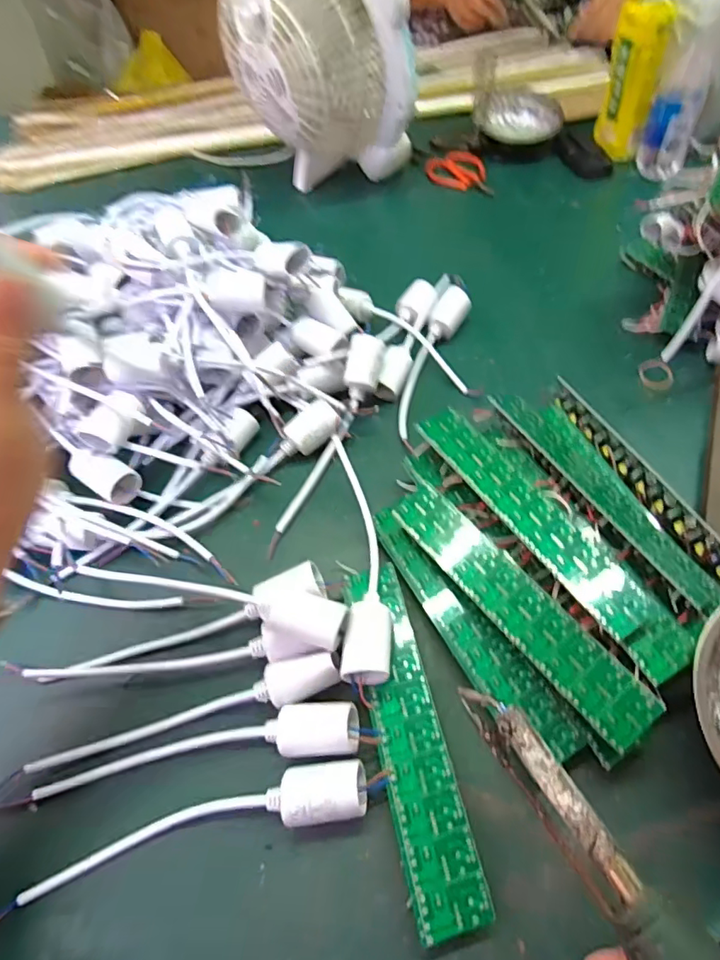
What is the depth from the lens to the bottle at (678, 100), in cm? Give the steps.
Opposite edges: (701, 35), (651, 180)
True span across the line of sight ~ 19.7 cm
Span in the image = sqrt((701 - 651)**2 + (180 - 35)**2) = 153 px
Focal length ~ 530 px
Depth = focal length * true span / span in the image = 530 * 19.7 / 153 = 68.2 cm
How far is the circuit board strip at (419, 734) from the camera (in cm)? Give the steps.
Opposite edges: (381, 570), (483, 929)
True span across the line of sight ~ 22.3 cm
Span in the image = sqrt((483 - 381)**2 + (929 - 570)**2) = 373 px
Depth = focal length * true span / span in the image = 530 * 22.3 / 373 = 31.7 cm
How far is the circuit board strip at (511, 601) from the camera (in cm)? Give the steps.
Opposite edges: (404, 496), (644, 735)
True span across the line of sight ~ 21.5 cm
Span in the image = sqrt((644 - 404)**2 + (735 - 496)**2) = 339 px
Depth = focal length * true span / span in the image = 530 * 21.5 / 339 = 33.6 cm
